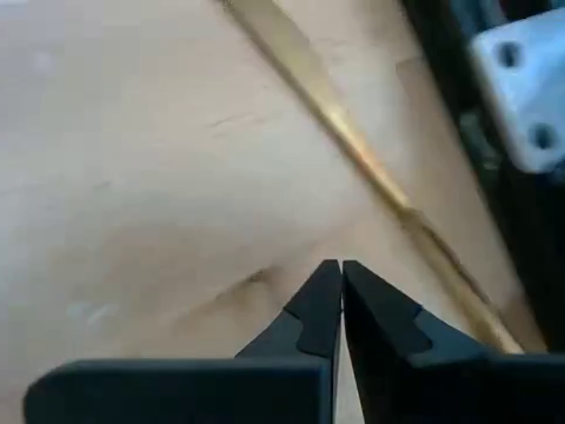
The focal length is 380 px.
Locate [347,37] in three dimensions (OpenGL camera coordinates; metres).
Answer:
(0.024, 0.063, -0.136)

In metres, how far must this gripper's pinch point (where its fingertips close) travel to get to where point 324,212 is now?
0.025

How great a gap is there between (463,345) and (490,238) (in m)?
0.102

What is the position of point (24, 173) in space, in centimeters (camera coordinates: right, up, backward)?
(-6.6, 1.0, -10.1)

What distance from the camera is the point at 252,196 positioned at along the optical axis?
0.390 ft

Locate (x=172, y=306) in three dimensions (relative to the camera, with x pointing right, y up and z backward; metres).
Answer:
(-0.030, -0.026, -0.108)

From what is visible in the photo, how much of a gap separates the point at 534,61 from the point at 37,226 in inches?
6.66

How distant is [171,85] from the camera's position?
0.378 ft

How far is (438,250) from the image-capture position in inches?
5.43

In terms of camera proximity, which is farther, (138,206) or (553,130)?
(553,130)

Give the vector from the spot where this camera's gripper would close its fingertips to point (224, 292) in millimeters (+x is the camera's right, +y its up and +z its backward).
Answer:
(-34, -5, -5)

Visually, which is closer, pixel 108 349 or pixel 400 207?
pixel 108 349

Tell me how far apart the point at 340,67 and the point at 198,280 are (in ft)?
0.284

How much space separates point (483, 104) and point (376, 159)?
4.4 cm

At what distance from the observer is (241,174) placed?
119 mm

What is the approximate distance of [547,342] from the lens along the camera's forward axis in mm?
147

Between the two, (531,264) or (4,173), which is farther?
(531,264)

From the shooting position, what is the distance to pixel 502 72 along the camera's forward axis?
0.128 metres

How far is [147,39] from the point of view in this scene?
4.51 inches

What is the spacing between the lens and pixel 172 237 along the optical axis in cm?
11.0

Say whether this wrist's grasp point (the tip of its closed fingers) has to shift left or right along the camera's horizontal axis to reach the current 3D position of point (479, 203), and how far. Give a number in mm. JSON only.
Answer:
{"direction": "right", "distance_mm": 61}

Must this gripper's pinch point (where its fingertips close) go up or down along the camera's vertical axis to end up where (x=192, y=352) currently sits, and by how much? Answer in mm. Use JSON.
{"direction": "down", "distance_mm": 21}

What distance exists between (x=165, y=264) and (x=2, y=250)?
3.8 cm

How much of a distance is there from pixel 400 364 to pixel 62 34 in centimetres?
11.8

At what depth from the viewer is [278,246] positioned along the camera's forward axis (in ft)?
0.392
